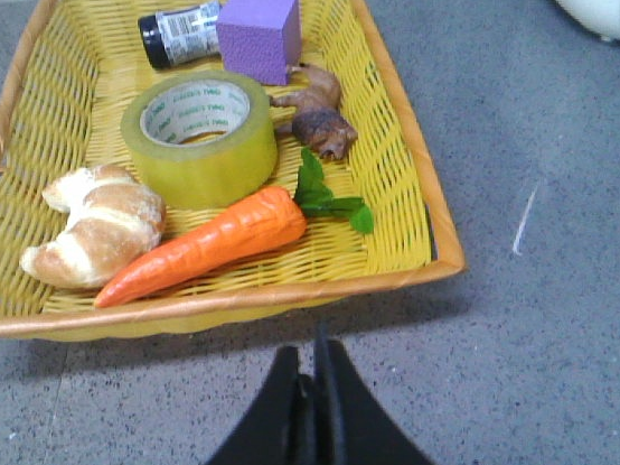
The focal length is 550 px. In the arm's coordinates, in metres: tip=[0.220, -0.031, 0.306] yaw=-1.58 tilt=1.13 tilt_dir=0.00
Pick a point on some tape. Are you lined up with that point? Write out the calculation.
Tape: pixel (198, 130)
Where the gripper would land if lowered vertically: below the picture
Offset right in the picture ≈ -0.098 m
Offset up in the picture ≈ 0.333 m
Picture right, in the arm's axes = (cos(yaw), sin(yaw)) = (cos(-1.58), sin(-1.58)) = (-0.009, -1.000)
Picture up, in the arm's axes = (-sin(yaw), cos(yaw)) = (1.000, -0.009)
Move = offset right × picture right + offset up × picture up = -0.098 × (-0.009, -1.000) + 0.333 × (1.000, -0.009) = (0.334, 0.095) m
New position = tip + move = (0.220, -0.031) + (0.334, 0.095) = (0.554, 0.064) m
Length of the move = √(0.334² + 0.095²) = 0.347 m
Lined up (within 0.02 m)? 0.347 ≥ 0.02, so no
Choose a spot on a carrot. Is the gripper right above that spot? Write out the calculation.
Carrot: pixel (265, 221)
Where the gripper would land if lowered vertically: below the picture
Offset right in the picture ≈ -0.033 m
Offset up in the picture ≈ 0.198 m
Picture right, in the arm's axes = (cos(yaw), sin(yaw)) = (cos(-1.58), sin(-1.58)) = (-0.009, -1.000)
Picture up, in the arm's axes = (-sin(yaw), cos(yaw)) = (1.000, -0.009)
Move = offset right × picture right + offset up × picture up = -0.033 × (-0.009, -1.000) + 0.198 × (1.000, -0.009) = (0.198, 0.031) m
New position = tip + move = (0.220, -0.031) + (0.198, 0.031) = (0.418, 0.000) m
Length of the move = √(0.198² + 0.031²) = 0.200 m
Lined up (within 0.02 m)? 0.200 ≥ 0.02, so no
